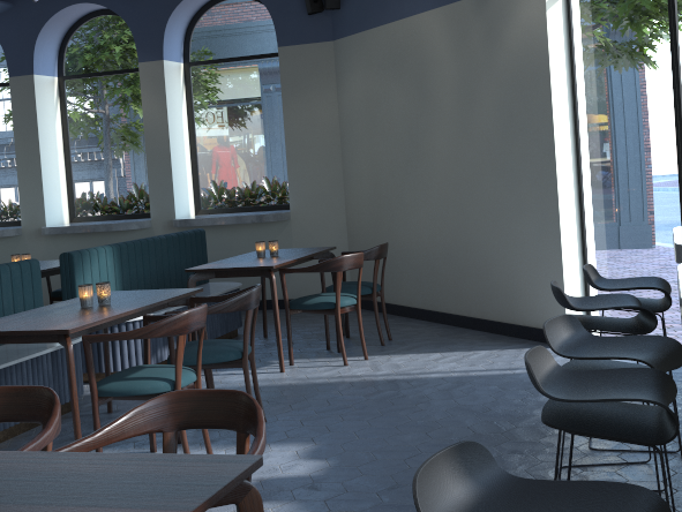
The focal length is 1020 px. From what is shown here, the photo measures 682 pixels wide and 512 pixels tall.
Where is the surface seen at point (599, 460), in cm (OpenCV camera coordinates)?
(117, 93, 468)

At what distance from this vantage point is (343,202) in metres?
10.3

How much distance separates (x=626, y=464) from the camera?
460 cm

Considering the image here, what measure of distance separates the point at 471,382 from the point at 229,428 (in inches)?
146

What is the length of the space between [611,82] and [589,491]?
5491 millimetres

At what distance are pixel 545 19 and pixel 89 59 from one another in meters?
6.11

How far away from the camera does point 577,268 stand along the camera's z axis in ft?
24.4

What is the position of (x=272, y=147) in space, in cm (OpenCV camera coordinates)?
(-73, -118, 1097)

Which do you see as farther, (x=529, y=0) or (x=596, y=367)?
(x=529, y=0)

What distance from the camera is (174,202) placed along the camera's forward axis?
10851 millimetres

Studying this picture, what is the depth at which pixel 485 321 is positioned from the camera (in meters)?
8.29

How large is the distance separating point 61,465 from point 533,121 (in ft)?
18.5

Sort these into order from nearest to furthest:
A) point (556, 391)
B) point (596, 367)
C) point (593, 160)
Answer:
point (556, 391), point (596, 367), point (593, 160)

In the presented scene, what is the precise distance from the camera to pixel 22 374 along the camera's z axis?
598cm

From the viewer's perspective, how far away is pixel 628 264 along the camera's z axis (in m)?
7.08

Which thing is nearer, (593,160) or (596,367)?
(596,367)

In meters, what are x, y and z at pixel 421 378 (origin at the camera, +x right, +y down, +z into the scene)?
(0.53, 0.80, 6.71)

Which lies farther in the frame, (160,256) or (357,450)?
(160,256)

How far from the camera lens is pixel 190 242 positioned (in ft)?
29.7

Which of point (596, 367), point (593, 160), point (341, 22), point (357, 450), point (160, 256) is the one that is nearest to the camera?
point (596, 367)

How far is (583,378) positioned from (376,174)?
677cm

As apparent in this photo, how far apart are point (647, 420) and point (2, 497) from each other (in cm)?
165

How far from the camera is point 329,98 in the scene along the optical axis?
10213 millimetres
